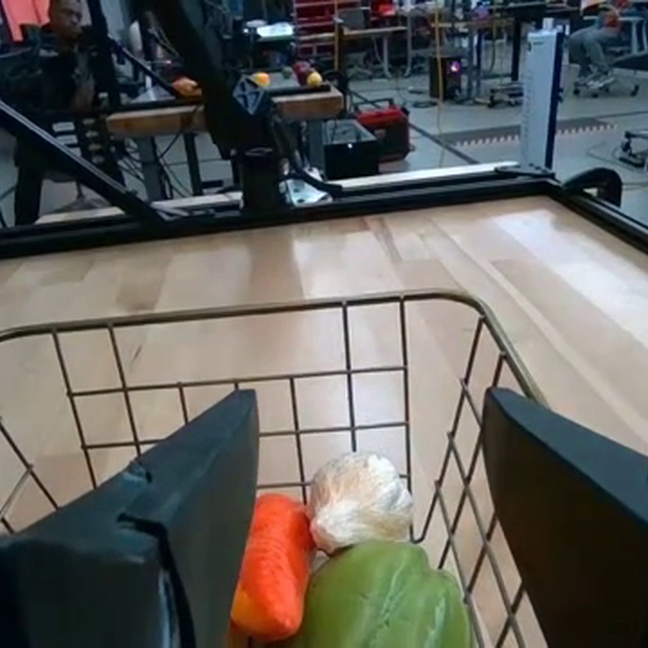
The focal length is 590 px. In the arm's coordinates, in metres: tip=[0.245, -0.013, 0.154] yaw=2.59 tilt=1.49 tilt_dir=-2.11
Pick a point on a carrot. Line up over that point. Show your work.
Carrot: at (267, 612)
Going straight down, the gripper lands: below the picture
Error right in the picture ≈ -0.032 m
Error up in the picture ≈ 0.026 m
Picture right, in the arm's axes = (cos(yaw), sin(yaw)) = (cos(2.59), sin(2.59)) = (-0.852, 0.524)
Picture up, in the arm's axes = (-sin(yaw), cos(yaw)) = (-0.524, -0.852)
Move = error right × picture right + error up × picture up = -0.032 × (-0.852, 0.524) + 0.026 × (-0.524, -0.852) = (0.014, -0.039) m
New position = tip + move = (0.245, -0.013) + (0.014, -0.039) = (0.259, -0.052) m
Distance to move = √(0.014² + (-0.039)²) = 0.041 m
Lined up before the move (within 0.02 m)? 0.041 ≥ 0.02, so no
